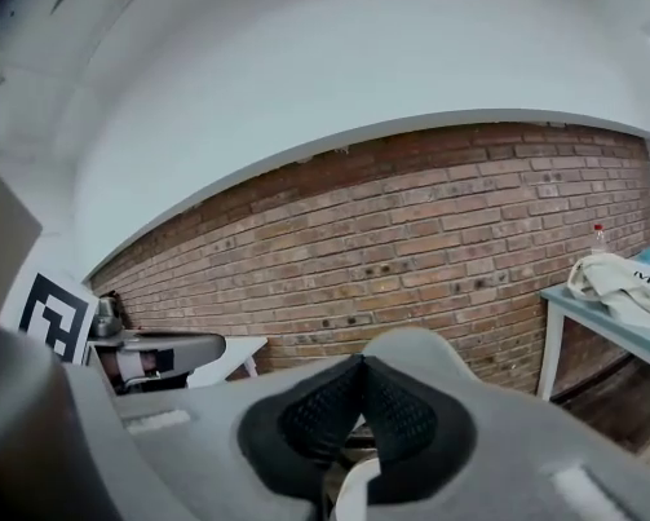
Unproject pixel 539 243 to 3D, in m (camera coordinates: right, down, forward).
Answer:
(0.807, -0.068, 0.476)

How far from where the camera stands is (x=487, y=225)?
1.787ft

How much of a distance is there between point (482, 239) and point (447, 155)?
33.2 centimetres

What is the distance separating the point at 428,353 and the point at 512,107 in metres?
0.839

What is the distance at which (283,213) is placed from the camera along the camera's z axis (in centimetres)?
77.8

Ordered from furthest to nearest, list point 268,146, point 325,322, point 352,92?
point 325,322 > point 268,146 > point 352,92

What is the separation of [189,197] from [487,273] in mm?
1234

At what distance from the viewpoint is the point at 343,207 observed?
702 mm

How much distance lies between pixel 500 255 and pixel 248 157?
980 millimetres

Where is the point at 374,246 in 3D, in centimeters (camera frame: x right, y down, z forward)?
(17.6, -5.2, 68.4)

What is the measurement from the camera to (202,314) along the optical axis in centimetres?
100.8

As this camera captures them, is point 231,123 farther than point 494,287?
Yes

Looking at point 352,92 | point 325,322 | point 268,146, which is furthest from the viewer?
point 325,322

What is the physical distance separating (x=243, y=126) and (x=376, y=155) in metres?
0.507

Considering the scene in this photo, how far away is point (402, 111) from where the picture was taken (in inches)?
18.50

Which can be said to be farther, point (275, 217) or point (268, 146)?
point (275, 217)

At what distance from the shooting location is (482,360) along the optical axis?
0.593 metres

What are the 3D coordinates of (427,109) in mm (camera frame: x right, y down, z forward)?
(287, -459, 445)

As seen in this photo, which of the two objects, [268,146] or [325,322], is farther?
[325,322]

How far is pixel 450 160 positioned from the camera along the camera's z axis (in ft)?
1.836

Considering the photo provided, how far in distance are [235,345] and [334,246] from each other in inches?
25.23

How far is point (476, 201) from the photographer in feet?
1.801

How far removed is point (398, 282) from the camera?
672 mm
